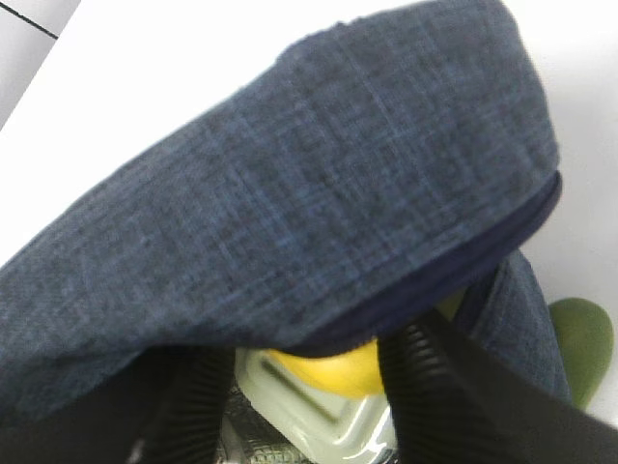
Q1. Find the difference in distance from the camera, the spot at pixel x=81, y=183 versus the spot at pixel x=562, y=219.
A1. 227 mm.

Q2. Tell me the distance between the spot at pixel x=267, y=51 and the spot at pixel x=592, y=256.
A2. 286 mm.

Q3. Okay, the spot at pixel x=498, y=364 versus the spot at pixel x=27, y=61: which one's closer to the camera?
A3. The spot at pixel x=498, y=364.

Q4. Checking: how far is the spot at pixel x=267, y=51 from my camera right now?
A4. 401 mm.

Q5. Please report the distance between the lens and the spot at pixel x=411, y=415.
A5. 94 mm.

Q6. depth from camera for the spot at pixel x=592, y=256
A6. 248 mm.

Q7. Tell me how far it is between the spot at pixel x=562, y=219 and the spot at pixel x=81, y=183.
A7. 435 mm.

